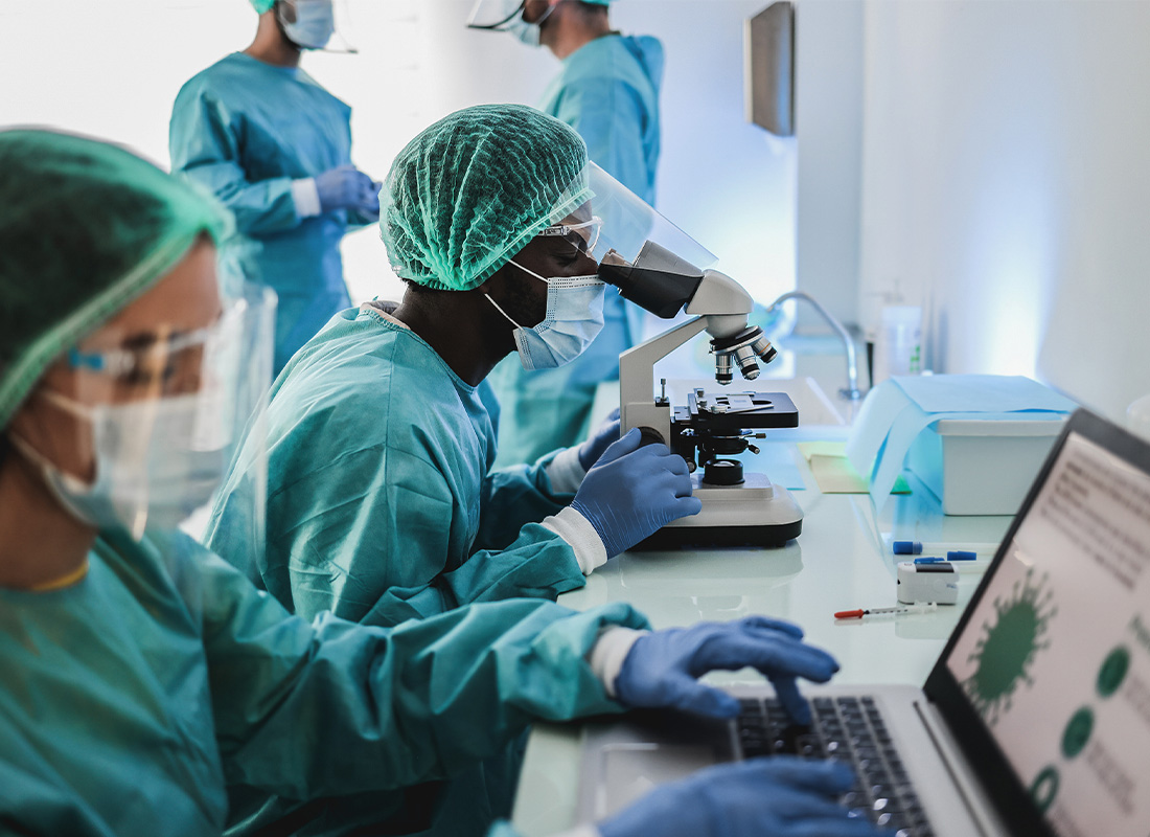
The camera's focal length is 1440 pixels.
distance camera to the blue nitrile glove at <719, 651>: 126 cm
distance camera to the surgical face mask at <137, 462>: 112 cm
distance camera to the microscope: 176 cm
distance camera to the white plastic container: 176 cm
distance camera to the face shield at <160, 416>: 112 cm
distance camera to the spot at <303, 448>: 157 cm
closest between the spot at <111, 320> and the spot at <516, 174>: The spot at <111, 320>
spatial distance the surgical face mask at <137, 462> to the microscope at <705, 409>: 81 cm
